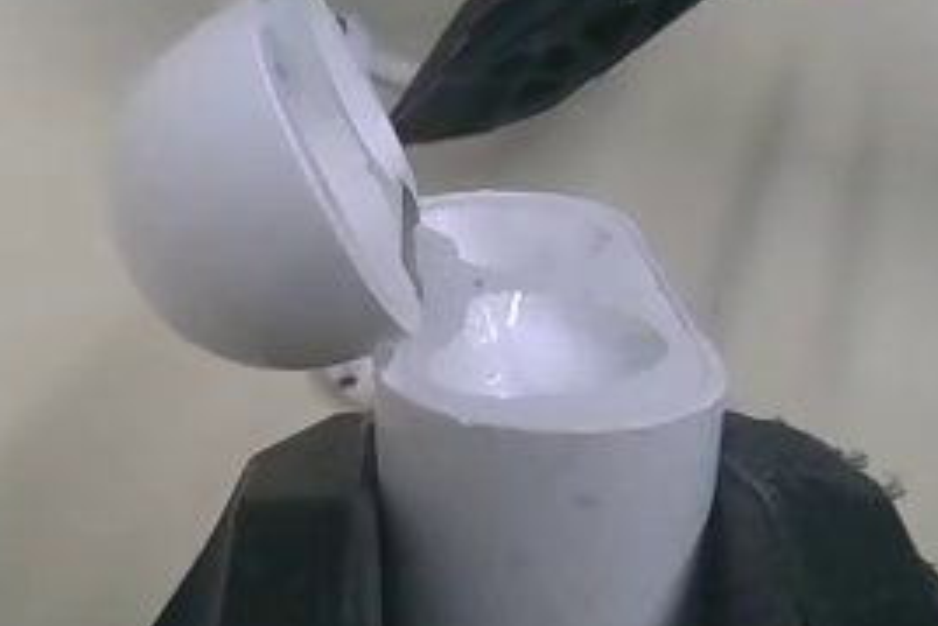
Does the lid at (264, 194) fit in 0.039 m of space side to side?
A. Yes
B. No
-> A.
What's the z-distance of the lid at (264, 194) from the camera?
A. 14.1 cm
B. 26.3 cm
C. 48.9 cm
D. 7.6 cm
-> D.
